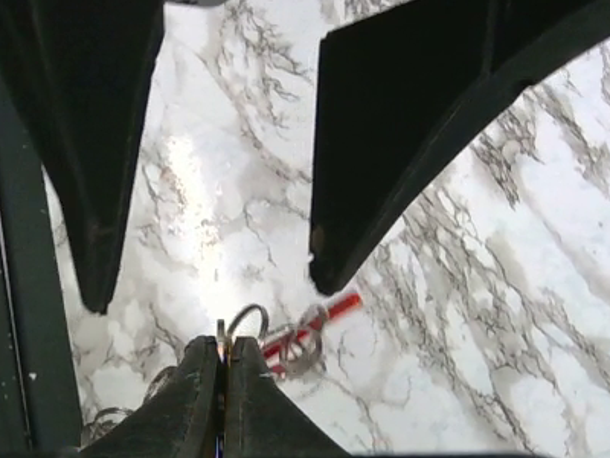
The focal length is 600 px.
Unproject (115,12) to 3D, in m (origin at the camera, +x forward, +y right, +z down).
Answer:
(0.088, -0.028, -0.032)

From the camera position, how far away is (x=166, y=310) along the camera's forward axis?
0.431 metres

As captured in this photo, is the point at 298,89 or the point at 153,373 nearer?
the point at 153,373

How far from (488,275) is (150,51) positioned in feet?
1.459

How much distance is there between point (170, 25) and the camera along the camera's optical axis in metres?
0.524

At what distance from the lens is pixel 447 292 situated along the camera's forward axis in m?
0.487

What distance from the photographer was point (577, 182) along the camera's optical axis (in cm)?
55.5

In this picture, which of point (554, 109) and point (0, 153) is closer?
point (0, 153)

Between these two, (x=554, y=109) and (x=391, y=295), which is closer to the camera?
(x=391, y=295)

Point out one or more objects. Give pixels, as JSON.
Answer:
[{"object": "keyring", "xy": [319, 322]}]

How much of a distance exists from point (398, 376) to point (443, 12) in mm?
352

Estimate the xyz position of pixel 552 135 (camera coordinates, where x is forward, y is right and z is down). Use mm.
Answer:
(570, 224, -84)

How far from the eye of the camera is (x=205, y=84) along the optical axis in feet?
1.670

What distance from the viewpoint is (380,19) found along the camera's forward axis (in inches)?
6.28

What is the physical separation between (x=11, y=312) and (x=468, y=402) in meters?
0.345

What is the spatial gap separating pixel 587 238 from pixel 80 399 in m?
0.436

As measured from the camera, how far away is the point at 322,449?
7.9 centimetres

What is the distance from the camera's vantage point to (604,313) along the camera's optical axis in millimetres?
512
